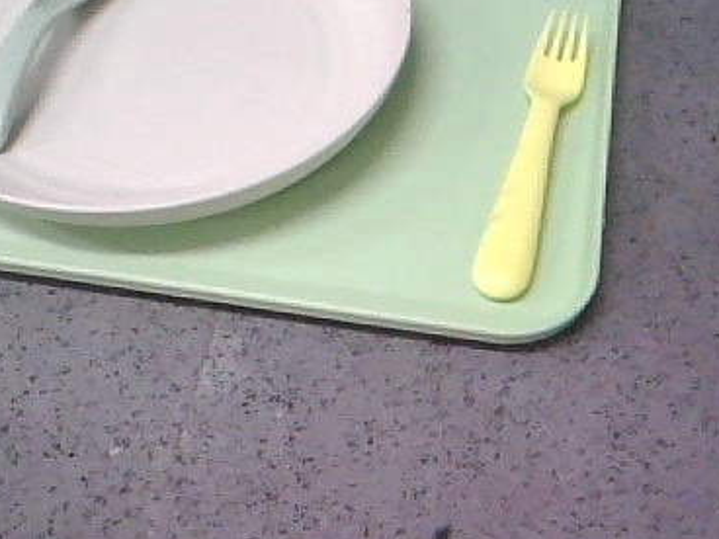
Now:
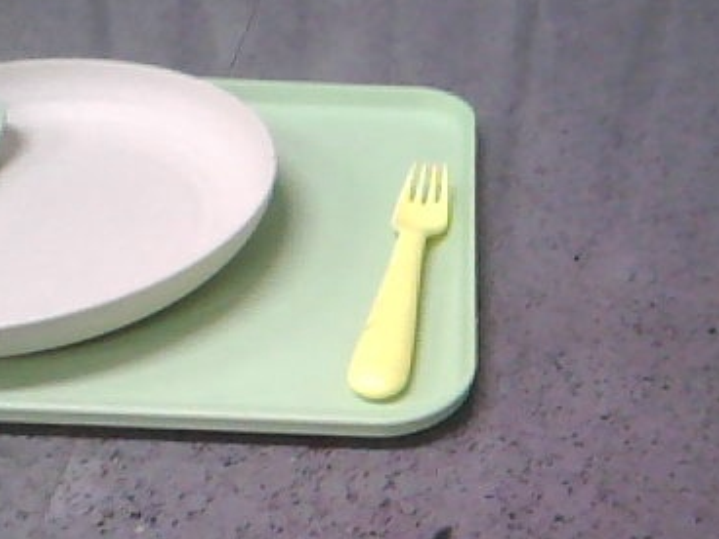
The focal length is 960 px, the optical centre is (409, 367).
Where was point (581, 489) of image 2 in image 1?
[685, 413]
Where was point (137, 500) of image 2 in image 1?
[275, 384]
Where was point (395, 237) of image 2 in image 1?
[528, 103]
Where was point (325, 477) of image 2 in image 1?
[445, 376]
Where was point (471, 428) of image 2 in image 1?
[586, 336]
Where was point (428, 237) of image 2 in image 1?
[561, 105]
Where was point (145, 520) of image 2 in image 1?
[283, 405]
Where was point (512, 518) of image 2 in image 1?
[617, 438]
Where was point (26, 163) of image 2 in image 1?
out of view
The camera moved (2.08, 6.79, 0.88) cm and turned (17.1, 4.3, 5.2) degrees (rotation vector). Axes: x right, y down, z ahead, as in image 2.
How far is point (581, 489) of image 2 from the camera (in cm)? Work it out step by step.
Match in image 1: (685, 413)
Lens distortion: small
With the camera's turn undone = (685, 413) rotated by (-17.1, -4.3, -5.2) degrees = (638, 685)
Disparity in y = 685 - 489 = 196 px
Pixels from centre = 685 - 367 = 318 px
Depth = (focal length * move down - pixels from centre * move ahead) / disparity = (960 * 6.79 - 318 * 0.88) / 196 = (6518.4 - 279.84) / 196 = 6238.56 / 196 = 31.8 cm
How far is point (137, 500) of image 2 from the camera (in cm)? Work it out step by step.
Match in image 1: (275, 384)
Lens distortion: small
With the camera's turn undone = (275, 384) rotated by (-17.1, -4.3, -5.2) degrees = (207, 700)
Disparity in y = 700 - 500 = 200 px
Pixels from centre = 700 - 367 = 333 px
Depth = (focal length * move down - pixels from centre * move ahead) / disparity = (960 * 6.79 - 333 * 0.88) / 200 = (6518.4 - 293.04) / 200 = 6225.36 / 200 = 31.1 cm
